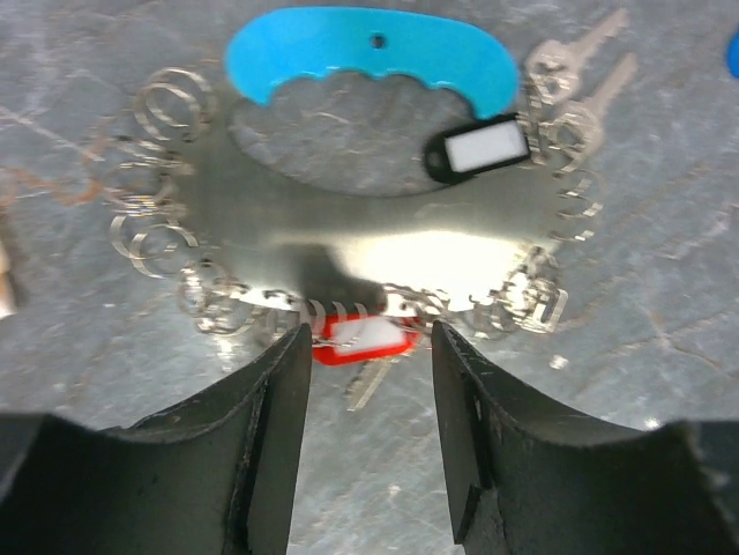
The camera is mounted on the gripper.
If this shot were displayed mirrored, like a selfie preview, is the red-tagged key at (364, 339) on the right or left of the black tag at (476, 149)? Return JSON.
Answer: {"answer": "right"}
To approach the black tag at (476, 149) from its side facing away from the gripper, should you come in from the right or left, in the camera's view? Return JSON.
Answer: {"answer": "right"}
If the items were numbered upward starting from the bottom of the picture, which of the red-tagged key at (364, 339) or the black tag at (476, 149) gets the larger number? Return JSON.
Answer: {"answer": "the black tag"}
When a scanner sweeps this picture from top to bottom, does it reach the black tag at (476, 149) later than the red-tagged key at (364, 339)? Return JSON.
Answer: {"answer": "no"}
